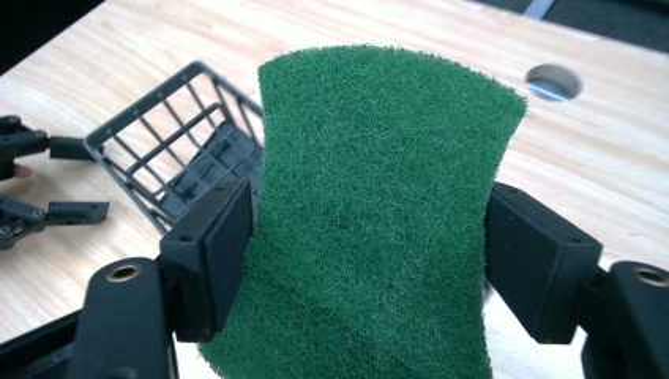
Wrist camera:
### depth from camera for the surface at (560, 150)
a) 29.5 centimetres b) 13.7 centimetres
a)

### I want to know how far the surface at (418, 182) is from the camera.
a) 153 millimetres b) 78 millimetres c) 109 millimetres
b)

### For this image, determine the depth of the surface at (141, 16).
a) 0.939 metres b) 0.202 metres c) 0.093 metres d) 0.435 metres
d)

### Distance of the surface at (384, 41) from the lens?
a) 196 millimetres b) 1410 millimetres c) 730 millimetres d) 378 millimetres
d)

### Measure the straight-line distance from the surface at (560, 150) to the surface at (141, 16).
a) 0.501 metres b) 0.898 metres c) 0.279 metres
a)

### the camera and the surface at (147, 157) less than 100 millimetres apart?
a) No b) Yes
a)

